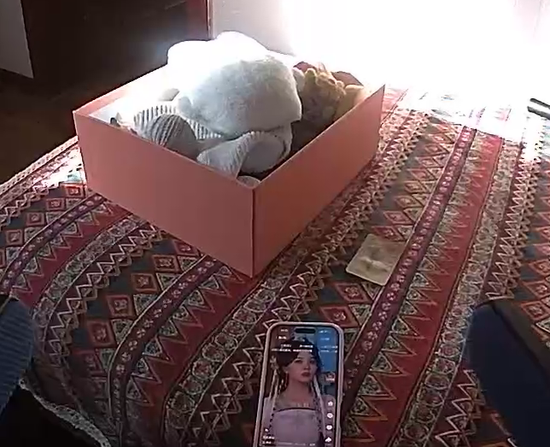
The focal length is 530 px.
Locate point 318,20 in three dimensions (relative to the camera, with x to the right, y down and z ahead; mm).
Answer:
(101, -447, 1099)

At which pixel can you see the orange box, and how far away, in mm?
(227, 192), 497 mm

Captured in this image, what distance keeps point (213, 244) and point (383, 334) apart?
0.646 ft

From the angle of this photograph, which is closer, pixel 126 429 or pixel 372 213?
pixel 126 429

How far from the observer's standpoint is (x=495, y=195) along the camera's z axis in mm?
659

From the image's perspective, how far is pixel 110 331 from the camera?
1.528 ft

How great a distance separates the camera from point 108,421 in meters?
0.460

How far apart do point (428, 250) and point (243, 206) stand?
22.0cm

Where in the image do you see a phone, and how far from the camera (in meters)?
[298,394], 0.422 meters

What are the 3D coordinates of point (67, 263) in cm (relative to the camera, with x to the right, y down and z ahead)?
(-21.9, 4.7, 52.8)

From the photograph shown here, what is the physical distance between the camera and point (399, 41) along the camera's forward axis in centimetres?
102.9

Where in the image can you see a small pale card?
[371, 257]

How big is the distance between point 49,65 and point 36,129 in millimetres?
277

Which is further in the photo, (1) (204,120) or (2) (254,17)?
(2) (254,17)

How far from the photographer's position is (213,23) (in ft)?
4.098

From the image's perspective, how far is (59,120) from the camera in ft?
5.623

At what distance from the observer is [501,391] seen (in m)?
0.099

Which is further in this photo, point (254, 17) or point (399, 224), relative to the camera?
point (254, 17)

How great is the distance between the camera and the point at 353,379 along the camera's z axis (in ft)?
1.424

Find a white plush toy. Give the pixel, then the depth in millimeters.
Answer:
(239, 93), 551 millimeters

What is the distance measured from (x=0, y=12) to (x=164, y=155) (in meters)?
1.598
